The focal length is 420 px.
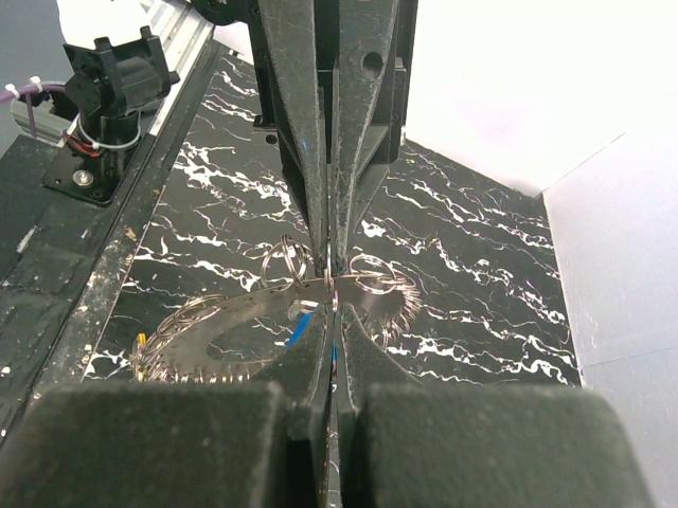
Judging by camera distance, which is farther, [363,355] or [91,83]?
[91,83]

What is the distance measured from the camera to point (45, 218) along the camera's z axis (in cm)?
43.1

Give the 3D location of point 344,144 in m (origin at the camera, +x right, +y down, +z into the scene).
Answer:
(0.002, -0.043, 0.158)

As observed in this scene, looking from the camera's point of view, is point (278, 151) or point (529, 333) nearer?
point (278, 151)

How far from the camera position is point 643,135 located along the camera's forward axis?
73.6 centimetres

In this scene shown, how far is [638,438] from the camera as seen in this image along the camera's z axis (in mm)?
589

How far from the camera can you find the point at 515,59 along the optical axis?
2.210 ft

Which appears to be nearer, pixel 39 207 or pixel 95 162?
pixel 39 207

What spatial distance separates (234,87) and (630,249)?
69.8cm

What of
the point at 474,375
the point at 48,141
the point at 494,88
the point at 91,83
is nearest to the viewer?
the point at 91,83

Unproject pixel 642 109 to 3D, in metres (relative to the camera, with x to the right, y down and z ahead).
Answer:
(0.537, -0.264, 0.727)

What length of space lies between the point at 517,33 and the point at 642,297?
1.507 feet

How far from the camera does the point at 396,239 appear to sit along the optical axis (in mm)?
642

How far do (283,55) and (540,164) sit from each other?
0.833 m

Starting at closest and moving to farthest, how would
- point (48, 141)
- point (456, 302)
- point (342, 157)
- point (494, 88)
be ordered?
point (342, 157) < point (48, 141) < point (456, 302) < point (494, 88)

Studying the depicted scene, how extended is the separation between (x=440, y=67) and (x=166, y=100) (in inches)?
17.32

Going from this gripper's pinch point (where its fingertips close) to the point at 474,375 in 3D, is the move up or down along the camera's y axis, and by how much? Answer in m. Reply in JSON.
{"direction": "down", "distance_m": 0.147}

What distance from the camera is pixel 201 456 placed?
0.098 ft

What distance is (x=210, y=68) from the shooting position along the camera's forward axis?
635 millimetres

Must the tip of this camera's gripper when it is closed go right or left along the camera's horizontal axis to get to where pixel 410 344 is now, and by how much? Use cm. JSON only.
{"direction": "right", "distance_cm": 9.8}

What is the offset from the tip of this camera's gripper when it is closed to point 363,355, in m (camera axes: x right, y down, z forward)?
(0.007, 0.002, -0.054)

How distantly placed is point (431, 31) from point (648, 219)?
47.0cm

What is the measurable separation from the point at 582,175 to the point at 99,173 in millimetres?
850

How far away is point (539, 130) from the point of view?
784 millimetres

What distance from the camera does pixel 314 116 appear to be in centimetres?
15.9

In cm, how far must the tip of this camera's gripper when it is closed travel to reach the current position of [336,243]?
2.6

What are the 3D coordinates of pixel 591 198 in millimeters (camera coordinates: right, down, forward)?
(486, -115, 794)
